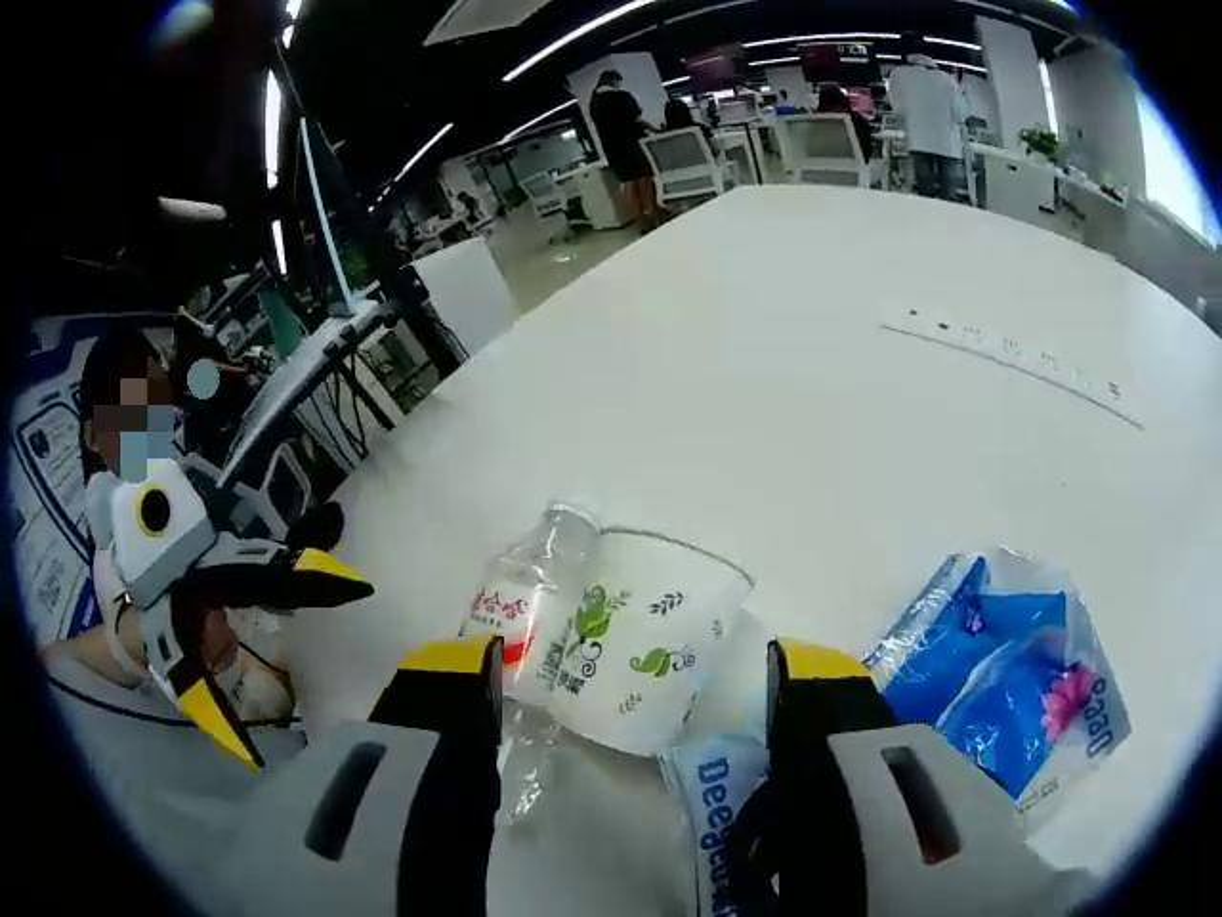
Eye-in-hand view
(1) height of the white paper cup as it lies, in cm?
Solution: 6 centimeters
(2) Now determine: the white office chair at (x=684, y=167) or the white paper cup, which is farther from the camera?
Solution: The white office chair
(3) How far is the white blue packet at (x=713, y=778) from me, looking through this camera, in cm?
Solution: 12 centimeters
